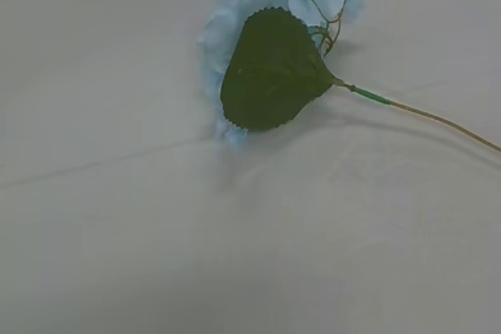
**How wide must the gripper open to fit around the big green leaf at (270, 70) in centimeters? Tell me briefly.**
Roughly 8.3 cm.

**From the camera, how far is the big green leaf at (270, 70) in centimeters? Answer in a sentence.**
The camera is 37.1 cm from the big green leaf at (270, 70).

